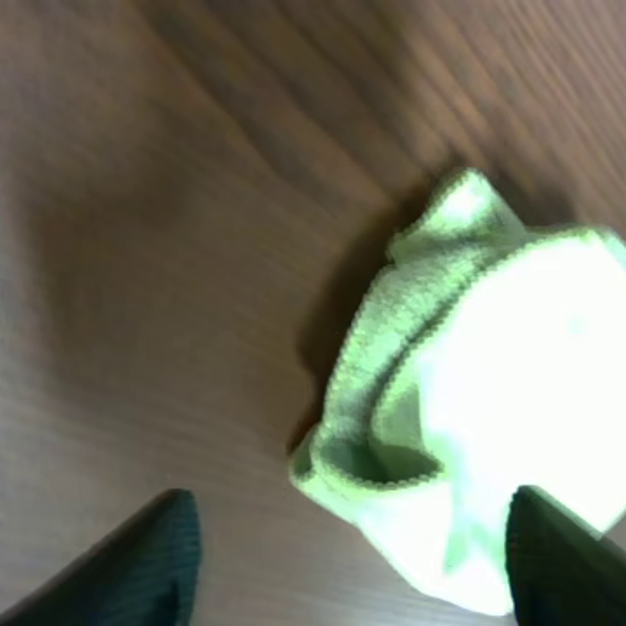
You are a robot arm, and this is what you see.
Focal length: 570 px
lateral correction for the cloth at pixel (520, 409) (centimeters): right by 6.1
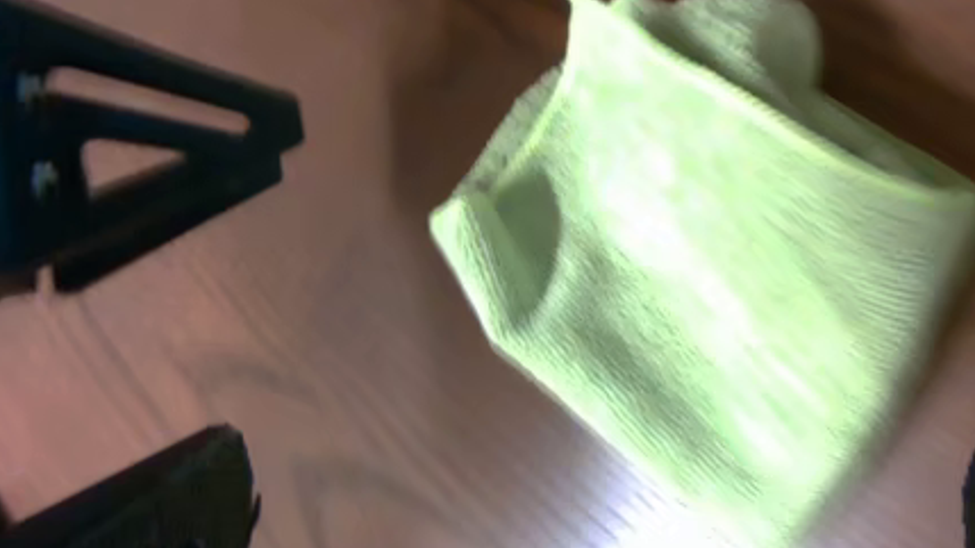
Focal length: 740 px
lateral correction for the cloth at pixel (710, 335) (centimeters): right by 3.1
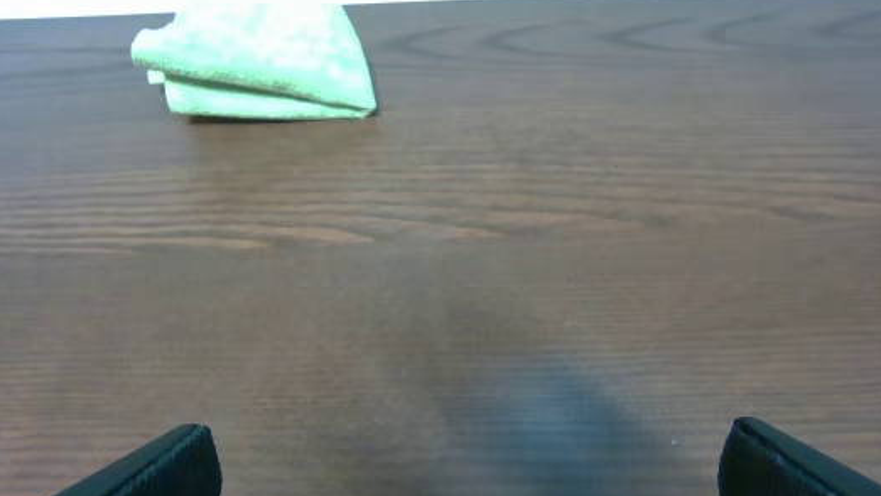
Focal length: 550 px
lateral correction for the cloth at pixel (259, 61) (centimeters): left by 13.7
